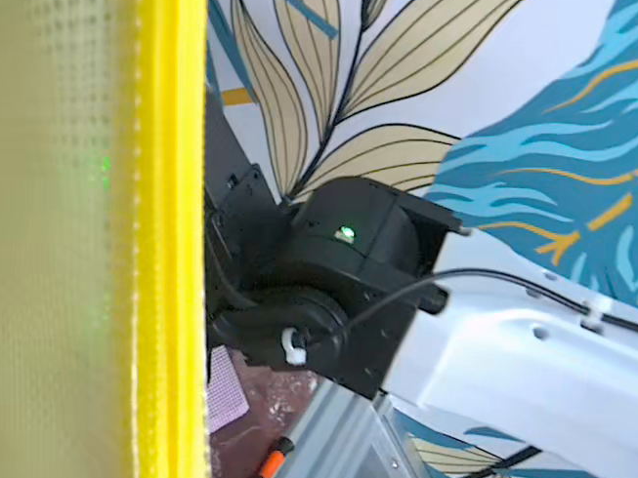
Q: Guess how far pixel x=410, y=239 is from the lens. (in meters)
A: Maybe 0.299 m.
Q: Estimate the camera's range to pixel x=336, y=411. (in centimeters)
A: It's 71.8 cm away.
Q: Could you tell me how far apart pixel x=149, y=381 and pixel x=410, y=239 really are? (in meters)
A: Around 0.225 m, point to point.
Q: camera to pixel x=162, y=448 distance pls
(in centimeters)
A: 8.4 cm.
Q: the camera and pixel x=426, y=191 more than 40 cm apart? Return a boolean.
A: true
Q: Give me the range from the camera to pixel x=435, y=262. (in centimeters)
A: Roughly 29.8 cm from the viewpoint.
